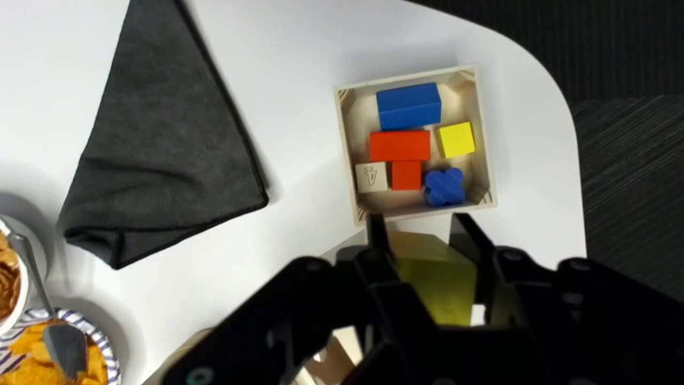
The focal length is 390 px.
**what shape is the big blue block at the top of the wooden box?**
it's a long rectangular block.

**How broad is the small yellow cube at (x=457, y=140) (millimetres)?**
34 mm

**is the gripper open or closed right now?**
it's closed around a yellowish block.

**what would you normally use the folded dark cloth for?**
a cloth like that is normally used for wiping or drying things.

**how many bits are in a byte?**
eight bits

